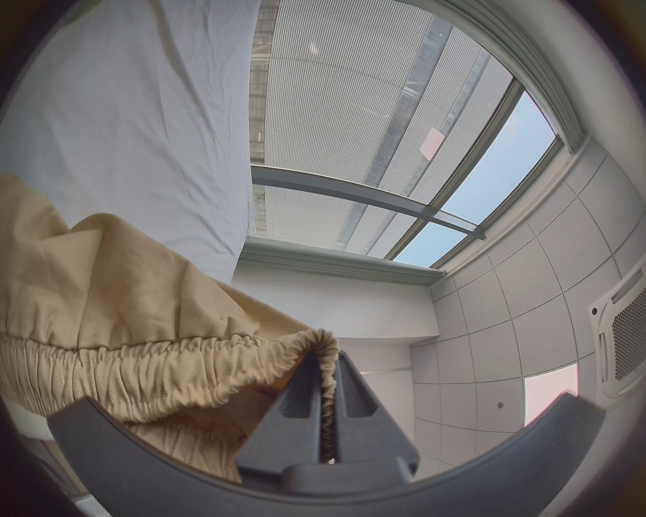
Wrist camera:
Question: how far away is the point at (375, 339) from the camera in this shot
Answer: The point at (375, 339) sits about 2.02 m away.

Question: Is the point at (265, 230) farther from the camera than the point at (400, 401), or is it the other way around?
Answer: The point at (400, 401) is the more distant one.

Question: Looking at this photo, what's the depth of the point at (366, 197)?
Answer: 1.35 m, roughly.

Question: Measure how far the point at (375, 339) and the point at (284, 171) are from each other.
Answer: Best guess: 2.11 m.

